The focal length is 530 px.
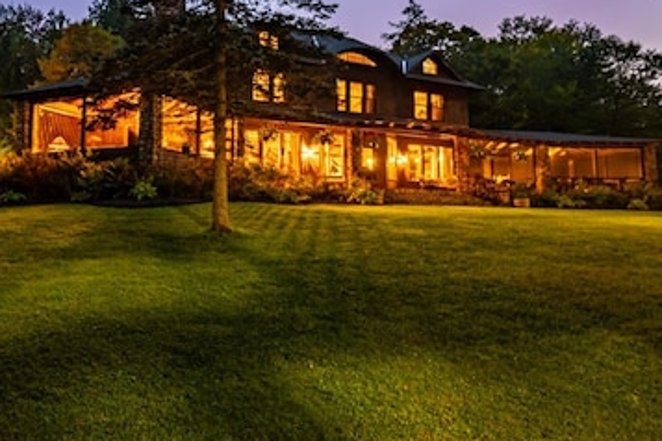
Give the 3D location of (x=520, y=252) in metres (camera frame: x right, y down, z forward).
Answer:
(3.07, 0.48, 9.82)

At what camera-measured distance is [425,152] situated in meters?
28.7

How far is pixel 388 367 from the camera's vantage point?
4966 millimetres

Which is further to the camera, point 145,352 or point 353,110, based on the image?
point 353,110

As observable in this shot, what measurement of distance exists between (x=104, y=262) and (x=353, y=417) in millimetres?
5111

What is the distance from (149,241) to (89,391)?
567cm

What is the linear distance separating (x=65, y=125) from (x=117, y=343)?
19.7 m

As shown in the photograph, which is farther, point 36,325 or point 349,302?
point 349,302

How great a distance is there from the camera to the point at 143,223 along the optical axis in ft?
36.4

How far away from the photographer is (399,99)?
28.3 meters

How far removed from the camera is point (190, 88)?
10023 mm

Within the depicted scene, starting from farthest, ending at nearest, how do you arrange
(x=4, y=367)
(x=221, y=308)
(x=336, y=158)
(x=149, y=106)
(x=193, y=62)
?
(x=336, y=158), (x=149, y=106), (x=193, y=62), (x=221, y=308), (x=4, y=367)

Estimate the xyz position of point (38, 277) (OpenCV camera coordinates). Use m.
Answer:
(-3.95, 0.78, 6.67)

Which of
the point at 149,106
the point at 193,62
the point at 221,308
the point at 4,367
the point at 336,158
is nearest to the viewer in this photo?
the point at 4,367

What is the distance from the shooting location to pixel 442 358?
526cm

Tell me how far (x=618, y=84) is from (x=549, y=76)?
4370 mm

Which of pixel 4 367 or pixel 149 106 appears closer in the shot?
pixel 4 367

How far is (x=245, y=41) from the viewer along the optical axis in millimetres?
10115

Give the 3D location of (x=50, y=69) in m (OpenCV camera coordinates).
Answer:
(-17.97, -9.67, 30.60)

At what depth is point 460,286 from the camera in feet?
24.7

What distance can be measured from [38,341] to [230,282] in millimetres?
2795

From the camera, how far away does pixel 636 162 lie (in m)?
35.4

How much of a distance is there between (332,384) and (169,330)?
5.79ft
